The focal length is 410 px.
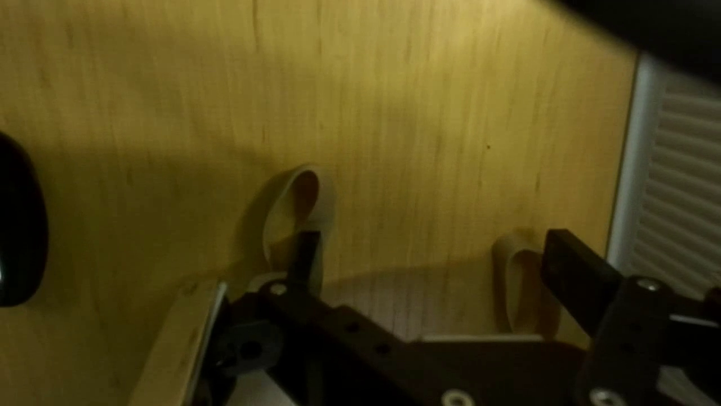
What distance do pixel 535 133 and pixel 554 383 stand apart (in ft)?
0.334

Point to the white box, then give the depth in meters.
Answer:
[670,186], 0.147 meters

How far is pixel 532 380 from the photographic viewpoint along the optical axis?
0.083 m

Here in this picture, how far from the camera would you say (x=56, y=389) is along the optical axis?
0.168 metres

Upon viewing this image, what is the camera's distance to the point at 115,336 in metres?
0.163

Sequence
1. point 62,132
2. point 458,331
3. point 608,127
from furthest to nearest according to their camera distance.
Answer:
point 458,331 > point 608,127 > point 62,132

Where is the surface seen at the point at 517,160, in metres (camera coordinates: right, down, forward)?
(0.061, -0.017, 0.160)

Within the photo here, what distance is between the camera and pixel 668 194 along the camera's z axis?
0.148 metres

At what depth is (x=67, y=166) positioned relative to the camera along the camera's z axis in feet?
0.455

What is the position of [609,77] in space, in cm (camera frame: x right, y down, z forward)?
(9.2, -4.7, 15.4)

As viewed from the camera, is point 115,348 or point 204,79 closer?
point 204,79

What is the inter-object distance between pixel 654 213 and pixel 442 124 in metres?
0.088

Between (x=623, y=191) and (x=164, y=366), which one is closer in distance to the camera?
(x=164, y=366)

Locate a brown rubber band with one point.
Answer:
[322,205]

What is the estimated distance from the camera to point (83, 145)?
0.449ft

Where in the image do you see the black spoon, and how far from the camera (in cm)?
(19, 225), 12.9 cm

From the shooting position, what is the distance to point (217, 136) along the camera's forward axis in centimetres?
14.2

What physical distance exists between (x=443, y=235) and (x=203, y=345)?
10.3cm

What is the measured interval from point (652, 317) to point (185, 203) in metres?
0.143

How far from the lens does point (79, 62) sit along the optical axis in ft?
0.420
